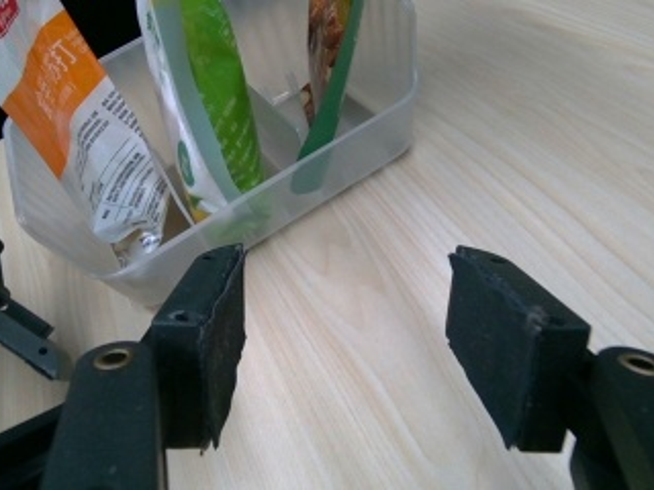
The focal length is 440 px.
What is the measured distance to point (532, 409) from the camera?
0.076 meters

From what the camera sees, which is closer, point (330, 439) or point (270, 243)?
point (330, 439)

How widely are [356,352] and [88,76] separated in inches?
8.34

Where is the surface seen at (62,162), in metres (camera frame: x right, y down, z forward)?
(-0.120, -0.038, 0.194)

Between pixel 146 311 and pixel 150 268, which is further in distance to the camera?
pixel 146 311

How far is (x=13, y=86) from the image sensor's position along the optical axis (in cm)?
17.0

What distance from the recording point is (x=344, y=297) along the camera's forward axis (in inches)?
9.94

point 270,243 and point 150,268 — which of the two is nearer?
point 150,268

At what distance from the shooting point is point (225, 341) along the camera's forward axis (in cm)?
8.3

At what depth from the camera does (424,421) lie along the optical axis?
205 millimetres

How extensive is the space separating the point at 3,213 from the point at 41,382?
0.190 metres

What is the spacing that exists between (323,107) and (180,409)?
0.193 m

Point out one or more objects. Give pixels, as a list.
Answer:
- clear bin (362,123)

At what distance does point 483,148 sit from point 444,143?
2.5cm

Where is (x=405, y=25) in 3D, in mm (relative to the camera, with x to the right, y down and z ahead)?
(45, -126, 256)

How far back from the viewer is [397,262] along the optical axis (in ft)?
0.847

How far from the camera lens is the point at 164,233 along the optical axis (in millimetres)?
254

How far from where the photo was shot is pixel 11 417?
0.250m
